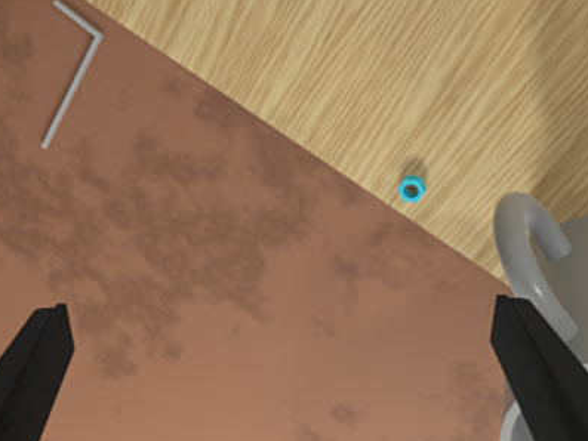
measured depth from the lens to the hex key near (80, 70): 310mm
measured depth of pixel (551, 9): 247mm
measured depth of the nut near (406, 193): 291mm
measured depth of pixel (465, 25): 257mm
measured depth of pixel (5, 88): 330mm
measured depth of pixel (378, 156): 290mm
